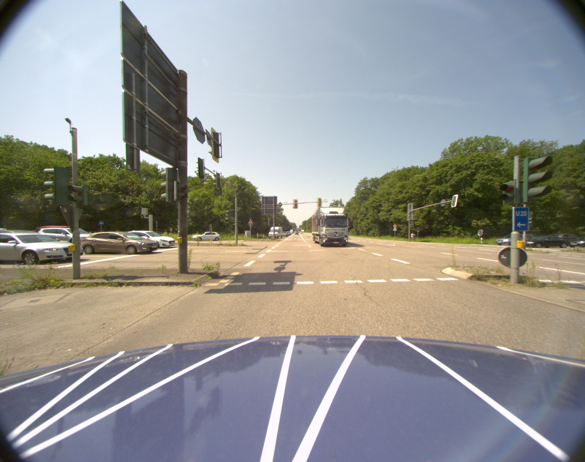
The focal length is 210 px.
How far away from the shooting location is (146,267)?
953 cm

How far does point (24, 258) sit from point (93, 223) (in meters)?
34.0

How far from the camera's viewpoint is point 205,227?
127 feet

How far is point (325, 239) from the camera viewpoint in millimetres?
19054

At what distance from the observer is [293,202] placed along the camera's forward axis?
31.8m

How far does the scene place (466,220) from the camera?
39.1 metres

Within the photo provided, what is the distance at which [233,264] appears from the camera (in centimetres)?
1022

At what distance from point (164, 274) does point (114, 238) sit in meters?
9.03

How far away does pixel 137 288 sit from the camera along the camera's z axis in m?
5.76

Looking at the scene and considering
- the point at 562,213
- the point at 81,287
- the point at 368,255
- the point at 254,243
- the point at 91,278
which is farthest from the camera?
the point at 562,213

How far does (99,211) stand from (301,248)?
115 feet

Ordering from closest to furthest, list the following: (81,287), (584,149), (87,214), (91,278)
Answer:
1. (81,287)
2. (91,278)
3. (87,214)
4. (584,149)

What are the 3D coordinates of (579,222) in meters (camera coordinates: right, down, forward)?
(50.74, -1.89, 36.44)

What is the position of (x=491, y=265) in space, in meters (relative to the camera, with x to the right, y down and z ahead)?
(9.32, 1.54, 9.67)

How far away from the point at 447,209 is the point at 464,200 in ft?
9.54

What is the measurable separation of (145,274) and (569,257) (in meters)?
24.3

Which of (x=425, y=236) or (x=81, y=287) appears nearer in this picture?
(x=81, y=287)

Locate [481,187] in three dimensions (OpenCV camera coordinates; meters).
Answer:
(32.12, -7.85, 35.12)

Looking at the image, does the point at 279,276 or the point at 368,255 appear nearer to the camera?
the point at 279,276

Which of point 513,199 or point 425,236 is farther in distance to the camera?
point 425,236

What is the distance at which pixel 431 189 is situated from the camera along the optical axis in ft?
133

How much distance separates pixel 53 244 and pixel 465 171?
5045cm

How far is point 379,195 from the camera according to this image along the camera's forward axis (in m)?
57.6
